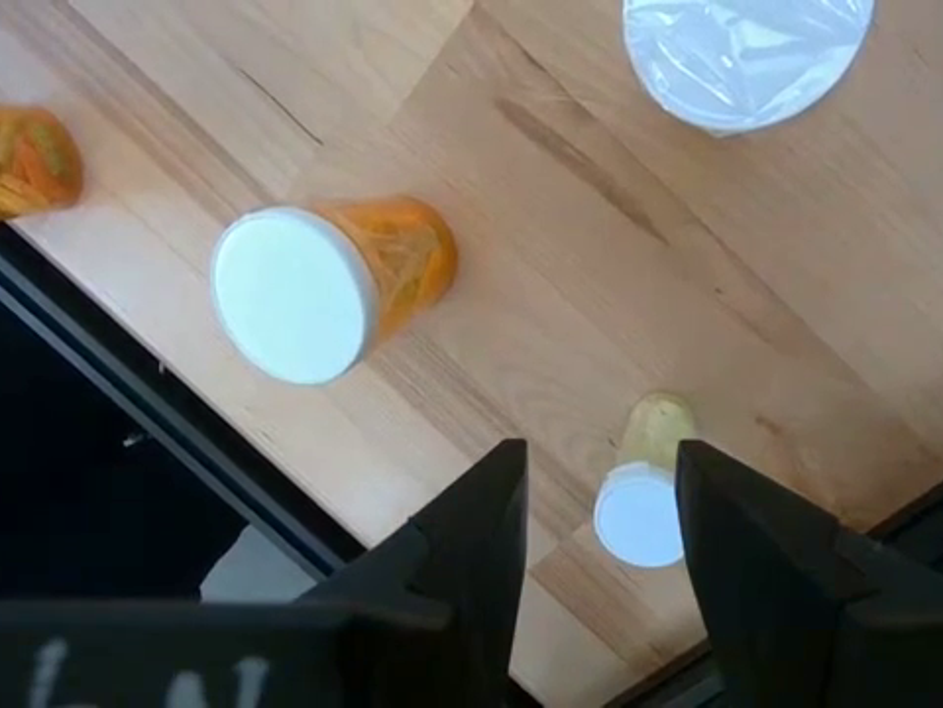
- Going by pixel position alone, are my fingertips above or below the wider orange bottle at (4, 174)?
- below
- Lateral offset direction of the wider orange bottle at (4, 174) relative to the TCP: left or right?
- left
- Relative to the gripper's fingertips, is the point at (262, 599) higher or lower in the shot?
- lower
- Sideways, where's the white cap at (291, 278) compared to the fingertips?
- left: 2.8 inches
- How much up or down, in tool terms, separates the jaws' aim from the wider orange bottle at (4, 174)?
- up: 1.5 inches
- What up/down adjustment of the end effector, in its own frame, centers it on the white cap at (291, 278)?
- up: 0.8 inches
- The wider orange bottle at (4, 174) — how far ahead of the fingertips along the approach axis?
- 4.8 inches
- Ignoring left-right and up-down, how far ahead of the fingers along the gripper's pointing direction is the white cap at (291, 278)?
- 2.0 inches
